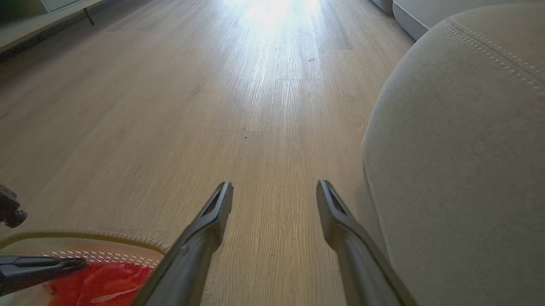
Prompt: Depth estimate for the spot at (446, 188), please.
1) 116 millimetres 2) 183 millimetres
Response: 2

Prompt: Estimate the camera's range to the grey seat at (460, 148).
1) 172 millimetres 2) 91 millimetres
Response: 1

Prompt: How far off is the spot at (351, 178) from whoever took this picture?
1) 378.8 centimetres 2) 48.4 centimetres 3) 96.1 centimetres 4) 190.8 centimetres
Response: 2

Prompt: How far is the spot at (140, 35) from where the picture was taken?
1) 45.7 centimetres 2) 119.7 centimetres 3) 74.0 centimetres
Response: 2

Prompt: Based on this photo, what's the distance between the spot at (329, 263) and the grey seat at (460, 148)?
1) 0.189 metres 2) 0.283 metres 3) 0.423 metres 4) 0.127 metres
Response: 2

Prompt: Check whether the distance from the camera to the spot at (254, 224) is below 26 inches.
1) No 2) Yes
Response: 2

